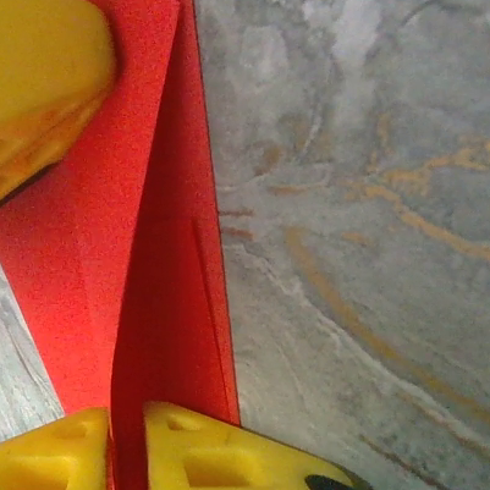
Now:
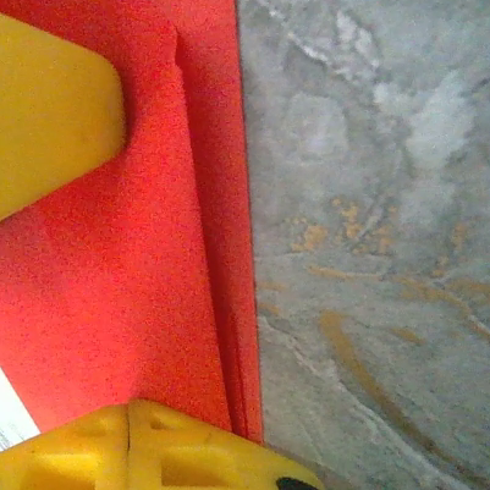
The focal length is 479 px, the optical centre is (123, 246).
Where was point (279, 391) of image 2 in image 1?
[259, 316]
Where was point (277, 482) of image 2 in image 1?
on the gripper
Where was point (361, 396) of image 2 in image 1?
[323, 309]
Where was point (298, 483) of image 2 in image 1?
on the gripper
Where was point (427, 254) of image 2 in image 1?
[360, 152]
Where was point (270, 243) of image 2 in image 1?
[240, 171]
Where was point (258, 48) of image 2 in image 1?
out of view
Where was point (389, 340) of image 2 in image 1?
[340, 246]
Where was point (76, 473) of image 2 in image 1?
moved
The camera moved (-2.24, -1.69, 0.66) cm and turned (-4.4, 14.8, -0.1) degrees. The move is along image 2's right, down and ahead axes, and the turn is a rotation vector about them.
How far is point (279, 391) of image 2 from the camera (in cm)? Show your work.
Same point in image 1: (259, 316)
Lens distortion: small
Corrected for the turn = (259, 316) rotated by (4.4, -14.8, 0.1) degrees = (131, 277)
Disparity in x = 131 − 279 = -148 px
Pixels from centre = 131 − 123 = 8 px
Depth = (focal length × move right − pixels from centre × move ahead) / disparity = (479 × (-2.24) − 8 × 0.66) / (-148) = (-1072.96 − 5.28) / (-148) = -1078.24 / (-148) = 7.3 cm
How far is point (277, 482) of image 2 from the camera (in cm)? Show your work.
Same point in image 1: it moves with the camera, so can't triangulate
Estimated depth ≈ 6.2 cm
